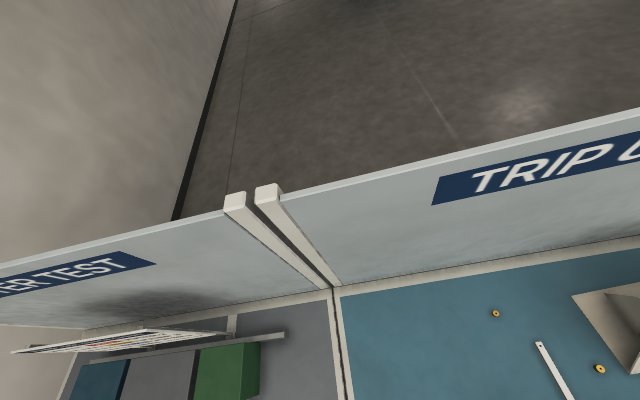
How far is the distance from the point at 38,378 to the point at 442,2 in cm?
574.6

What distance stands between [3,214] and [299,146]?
85.00 inches

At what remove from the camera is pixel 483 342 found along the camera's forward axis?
0.691m

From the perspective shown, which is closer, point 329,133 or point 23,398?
point 23,398

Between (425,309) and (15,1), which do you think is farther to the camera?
(15,1)

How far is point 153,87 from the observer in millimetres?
2582

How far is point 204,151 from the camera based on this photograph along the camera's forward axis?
304.5 centimetres

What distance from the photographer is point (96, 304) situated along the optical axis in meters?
0.739

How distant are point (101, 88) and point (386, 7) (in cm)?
426.1

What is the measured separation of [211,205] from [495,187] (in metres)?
2.569

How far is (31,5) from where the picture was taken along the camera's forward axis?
1631 millimetres

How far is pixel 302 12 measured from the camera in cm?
472.8

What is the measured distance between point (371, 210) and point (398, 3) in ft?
16.222

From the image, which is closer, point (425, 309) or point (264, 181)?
point (425, 309)

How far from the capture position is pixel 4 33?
4.775ft

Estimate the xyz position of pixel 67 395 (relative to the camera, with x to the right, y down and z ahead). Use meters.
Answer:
(-1.025, 0.794, 0.927)

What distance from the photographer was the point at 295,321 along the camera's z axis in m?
0.856

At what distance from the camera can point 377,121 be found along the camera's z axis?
2.519 meters

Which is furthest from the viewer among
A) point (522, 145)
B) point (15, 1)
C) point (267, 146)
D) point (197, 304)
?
point (267, 146)

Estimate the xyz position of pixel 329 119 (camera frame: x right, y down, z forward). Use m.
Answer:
(0.114, -0.966, 2.741)

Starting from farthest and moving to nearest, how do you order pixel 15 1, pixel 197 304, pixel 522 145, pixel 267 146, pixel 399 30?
pixel 399 30 → pixel 267 146 → pixel 15 1 → pixel 197 304 → pixel 522 145

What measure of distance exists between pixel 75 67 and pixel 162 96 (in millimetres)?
884

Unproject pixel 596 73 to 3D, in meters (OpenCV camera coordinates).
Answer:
(2.570, -1.176, 2.123)
